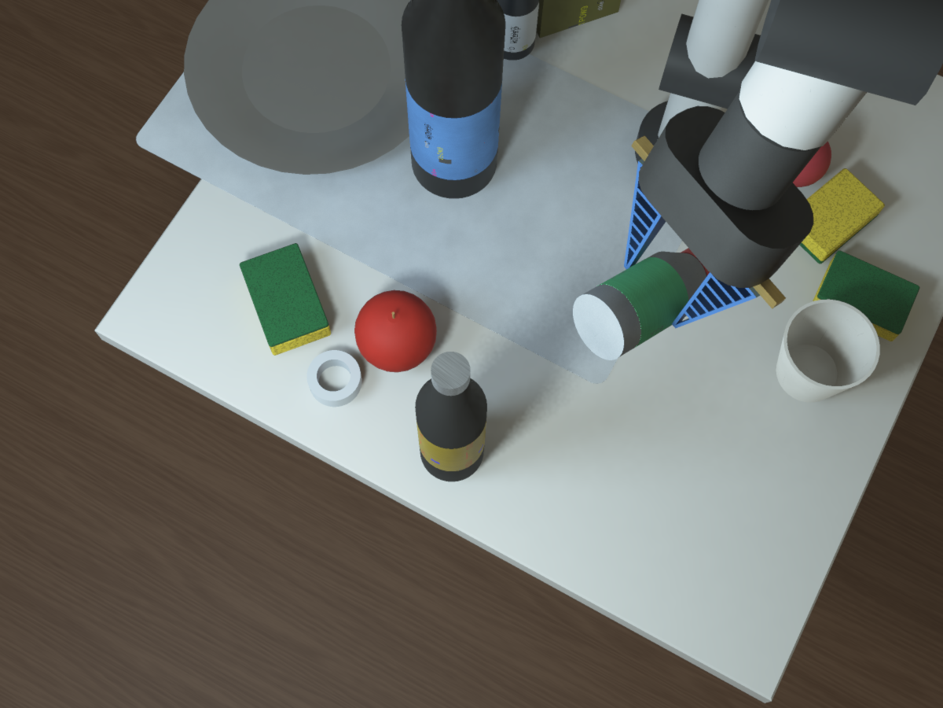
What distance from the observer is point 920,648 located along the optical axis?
1.789m

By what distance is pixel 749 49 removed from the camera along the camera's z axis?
104.2cm

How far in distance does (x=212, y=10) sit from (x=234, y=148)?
0.168m

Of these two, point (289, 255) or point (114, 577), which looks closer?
point (289, 255)

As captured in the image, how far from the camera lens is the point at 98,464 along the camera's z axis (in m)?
1.871

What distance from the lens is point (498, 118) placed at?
44.22 inches

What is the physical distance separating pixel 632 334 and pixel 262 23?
0.716m

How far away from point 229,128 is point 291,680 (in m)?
0.896

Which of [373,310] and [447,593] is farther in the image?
[447,593]

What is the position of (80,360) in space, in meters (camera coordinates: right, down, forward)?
(-0.630, 0.011, 1.929)

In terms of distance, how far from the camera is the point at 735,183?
0.630m

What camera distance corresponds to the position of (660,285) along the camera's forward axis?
0.743m

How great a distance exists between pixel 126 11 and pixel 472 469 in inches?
56.11

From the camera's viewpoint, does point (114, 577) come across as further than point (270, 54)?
Yes

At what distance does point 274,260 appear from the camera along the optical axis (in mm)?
1153

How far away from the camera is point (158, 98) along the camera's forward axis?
209.4cm

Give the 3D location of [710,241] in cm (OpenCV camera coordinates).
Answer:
(13.2, -6.2, 66.1)
